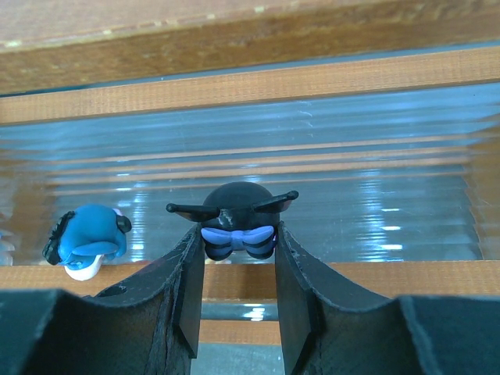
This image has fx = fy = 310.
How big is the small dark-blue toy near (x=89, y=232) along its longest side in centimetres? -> 4.7 centimeters
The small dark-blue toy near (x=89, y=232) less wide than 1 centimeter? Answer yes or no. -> no
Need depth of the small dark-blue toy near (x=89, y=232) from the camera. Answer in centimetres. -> 15.9 centimeters
